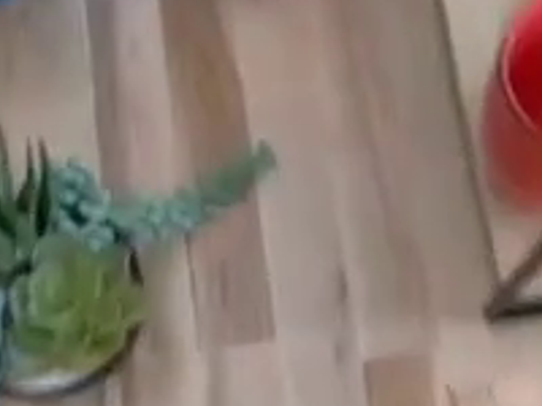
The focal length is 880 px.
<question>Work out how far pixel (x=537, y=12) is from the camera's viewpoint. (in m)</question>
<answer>0.375 m.</answer>
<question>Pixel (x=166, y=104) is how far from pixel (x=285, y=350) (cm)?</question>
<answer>16.5 cm.</answer>
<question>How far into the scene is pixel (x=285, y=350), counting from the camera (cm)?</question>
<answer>48.1 cm.</answer>
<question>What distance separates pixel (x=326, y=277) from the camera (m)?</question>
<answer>0.494 m.</answer>
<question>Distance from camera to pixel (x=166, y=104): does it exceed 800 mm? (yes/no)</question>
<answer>No.</answer>
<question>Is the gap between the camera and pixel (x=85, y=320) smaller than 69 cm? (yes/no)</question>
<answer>Yes.</answer>
